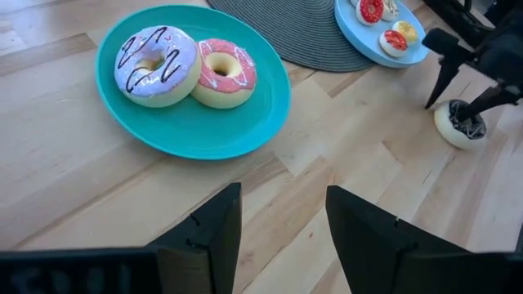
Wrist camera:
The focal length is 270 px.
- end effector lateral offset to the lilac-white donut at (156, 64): left 11 centimeters
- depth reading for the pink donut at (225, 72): 30 centimeters
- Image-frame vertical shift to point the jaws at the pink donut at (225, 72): up
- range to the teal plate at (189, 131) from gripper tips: 19 centimeters
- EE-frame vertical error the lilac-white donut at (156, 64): up 5 centimeters
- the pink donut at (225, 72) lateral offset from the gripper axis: left 5 centimeters
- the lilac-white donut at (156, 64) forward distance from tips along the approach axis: 17 centimeters
